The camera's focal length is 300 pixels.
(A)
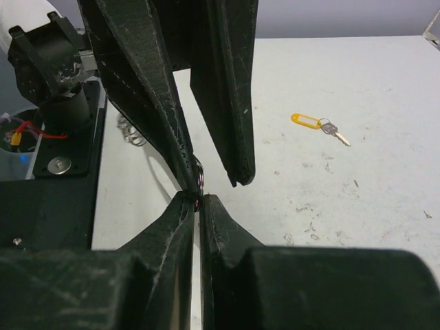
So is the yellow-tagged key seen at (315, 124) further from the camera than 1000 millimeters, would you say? Nope.
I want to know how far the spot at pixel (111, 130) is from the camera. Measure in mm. 441 millimeters.
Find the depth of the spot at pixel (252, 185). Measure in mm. 402 millimeters.
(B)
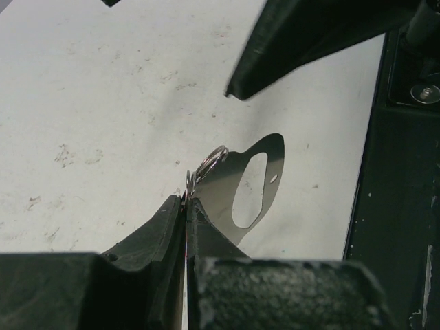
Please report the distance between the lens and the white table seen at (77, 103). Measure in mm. 420 millimeters.
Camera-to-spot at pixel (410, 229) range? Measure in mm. 291 millimeters.
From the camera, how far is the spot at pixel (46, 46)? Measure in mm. 497 millimeters.
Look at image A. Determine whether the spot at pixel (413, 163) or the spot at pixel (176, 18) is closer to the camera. The spot at pixel (176, 18).
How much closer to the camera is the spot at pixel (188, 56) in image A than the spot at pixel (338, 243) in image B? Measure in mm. 131 millimeters.
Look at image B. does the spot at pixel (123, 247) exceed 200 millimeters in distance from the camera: Nope.
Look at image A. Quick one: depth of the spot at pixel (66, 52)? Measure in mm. 331 millimeters.
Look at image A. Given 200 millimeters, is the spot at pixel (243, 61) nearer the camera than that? Yep.
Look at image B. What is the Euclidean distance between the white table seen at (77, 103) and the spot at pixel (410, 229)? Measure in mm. 434 millimeters.
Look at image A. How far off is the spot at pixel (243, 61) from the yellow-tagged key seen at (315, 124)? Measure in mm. 401 millimeters.
